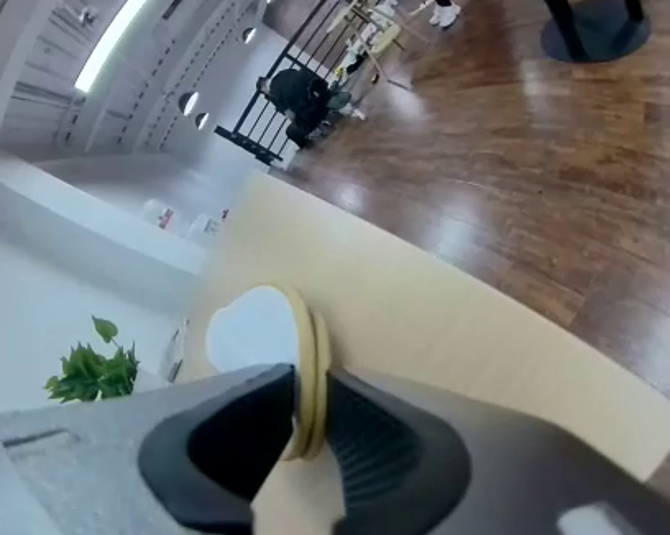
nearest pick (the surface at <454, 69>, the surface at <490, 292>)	The surface at <490, 292>.
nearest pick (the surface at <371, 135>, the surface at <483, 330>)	The surface at <483, 330>.
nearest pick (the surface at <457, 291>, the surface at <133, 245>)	The surface at <457, 291>.
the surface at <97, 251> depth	1.077 m.
